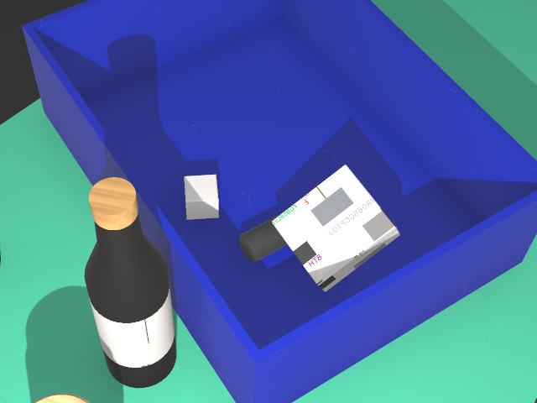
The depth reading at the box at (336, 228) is 74.3 cm.
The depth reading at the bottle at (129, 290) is 60.3 cm.
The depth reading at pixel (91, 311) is 76.4 cm.
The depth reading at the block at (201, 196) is 80.0 cm.
